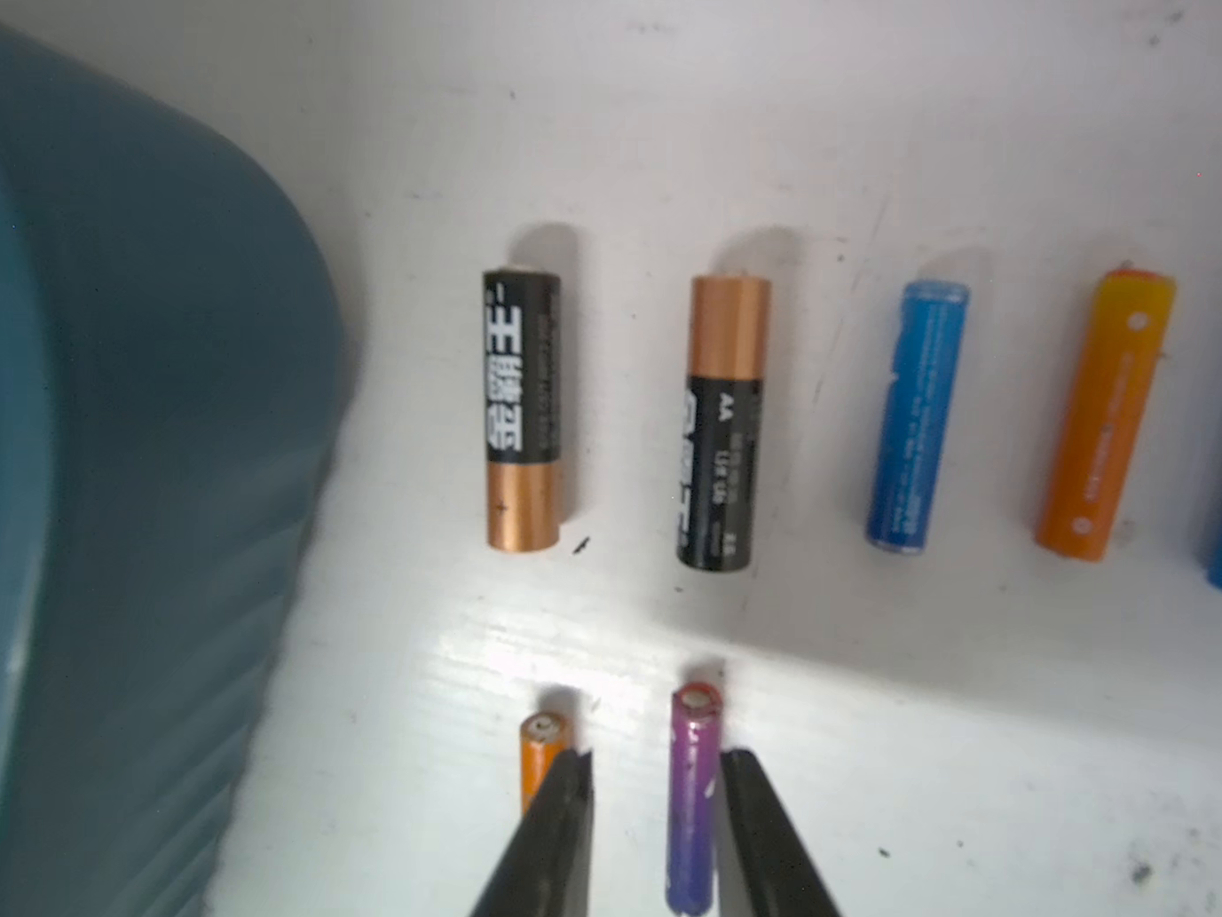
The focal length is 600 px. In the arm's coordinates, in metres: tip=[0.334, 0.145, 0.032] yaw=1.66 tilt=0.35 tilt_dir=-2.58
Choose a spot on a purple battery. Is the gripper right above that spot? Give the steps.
Purple battery: at (694, 770)
Where the gripper would land: (664, 687)
Offset right in the picture ~ 0.007 m
Offset up in the picture ~ -0.013 m
Picture right, in the arm's axes = (cos(yaw), sin(yaw)) = (cos(1.66), sin(1.66)) = (-0.089, 0.996)
Picture up, in the arm's axes = (-sin(yaw), cos(yaw)) = (-0.996, -0.089)
Move = offset right * picture right + offset up * picture up = 0.007 * (-0.089, 0.996) + (-0.013) * (-0.996, -0.089) = (0.012, 0.008) m
Goal = tip + move = (0.334, 0.145) + (0.012, 0.008) = (0.346, 0.153) m
Length of the move = sqrt(0.012**2 + 0.008**2) = 0.014 m
Lined up (within 0.02 m)? 0.014 < 0.02, so yes
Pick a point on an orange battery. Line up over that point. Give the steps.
Orange battery: at (1131, 300)
Where the gripper would land: (664, 687)
Offset right in the picture ~ 0.072 m
Offset up in the picture ~ 0.072 m
Picture right, in the arm's axes = (cos(yaw), sin(yaw)) = (cos(1.66), sin(1.66)) = (-0.089, 0.996)
Picture up, in the arm's axes = (-sin(yaw), cos(yaw)) = (-0.996, -0.089)
Move = offset right * picture right + offset up * picture up = 0.072 * (-0.089, 0.996) + 0.072 * (-0.996, -0.089) = (-0.078, 0.065) m
Goal = tip + move = (0.334, 0.145) + (-0.078, 0.065) = (0.256, 0.210) m
Length of the move = sqrt((-0.078)**2 + 0.065**2) = 0.102 m
Lined up before moving (within 0.02 m)? 0.102 >= 0.02, so no
